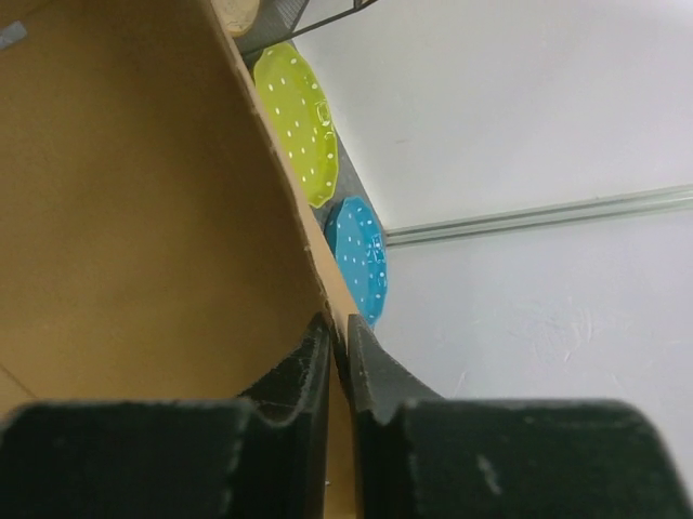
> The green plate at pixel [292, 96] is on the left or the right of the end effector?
left
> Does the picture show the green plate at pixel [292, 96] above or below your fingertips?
above
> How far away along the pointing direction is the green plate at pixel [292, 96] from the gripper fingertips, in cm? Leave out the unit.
41.0
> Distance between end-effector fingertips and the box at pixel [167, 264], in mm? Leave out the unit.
76
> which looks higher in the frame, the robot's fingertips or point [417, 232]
point [417, 232]
